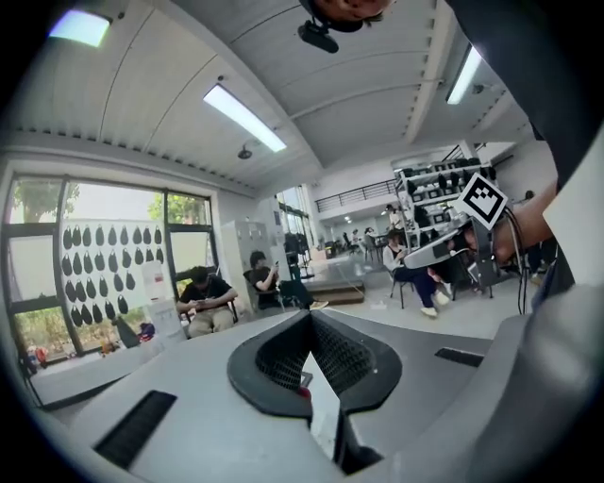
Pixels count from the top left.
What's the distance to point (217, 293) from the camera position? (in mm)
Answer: 1481
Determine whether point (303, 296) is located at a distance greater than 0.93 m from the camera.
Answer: yes
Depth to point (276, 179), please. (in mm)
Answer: 3236
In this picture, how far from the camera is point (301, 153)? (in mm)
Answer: 2424
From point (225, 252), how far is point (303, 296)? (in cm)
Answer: 162.8
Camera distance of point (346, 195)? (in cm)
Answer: 431.1
